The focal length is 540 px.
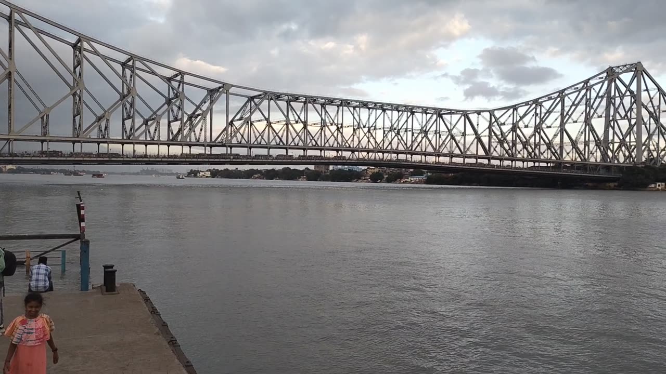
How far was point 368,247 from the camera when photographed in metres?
21.3

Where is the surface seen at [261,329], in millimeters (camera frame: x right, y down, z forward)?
(-1342, 2699, 10219)

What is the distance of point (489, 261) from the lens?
18547 mm

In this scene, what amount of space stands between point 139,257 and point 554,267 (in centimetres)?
1358

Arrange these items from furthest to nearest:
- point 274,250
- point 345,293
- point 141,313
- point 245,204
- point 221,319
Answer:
point 245,204 > point 274,250 > point 345,293 > point 221,319 > point 141,313

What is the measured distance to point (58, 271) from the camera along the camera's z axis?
593 inches

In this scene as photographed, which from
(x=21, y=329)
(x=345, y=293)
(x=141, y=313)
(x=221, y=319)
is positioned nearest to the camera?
(x=21, y=329)

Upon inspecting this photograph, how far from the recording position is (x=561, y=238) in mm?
25891

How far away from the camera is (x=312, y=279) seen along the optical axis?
14.9m

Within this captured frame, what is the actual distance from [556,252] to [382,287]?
10.1 m

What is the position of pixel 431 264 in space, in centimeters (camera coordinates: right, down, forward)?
(323, 255, 1770)

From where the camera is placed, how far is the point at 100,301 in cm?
957

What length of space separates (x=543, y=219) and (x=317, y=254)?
22.2 m

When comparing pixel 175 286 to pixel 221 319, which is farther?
pixel 175 286

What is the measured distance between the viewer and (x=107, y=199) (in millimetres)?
49906

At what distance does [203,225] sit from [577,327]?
844 inches

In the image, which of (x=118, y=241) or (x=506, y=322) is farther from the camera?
(x=118, y=241)

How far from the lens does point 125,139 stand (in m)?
78.1

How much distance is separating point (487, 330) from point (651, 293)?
6.33 meters

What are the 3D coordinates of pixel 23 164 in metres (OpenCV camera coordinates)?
(-39.65, -2.90, 69.19)

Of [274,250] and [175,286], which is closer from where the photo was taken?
[175,286]

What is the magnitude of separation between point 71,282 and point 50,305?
4867mm

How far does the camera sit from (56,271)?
1515 centimetres
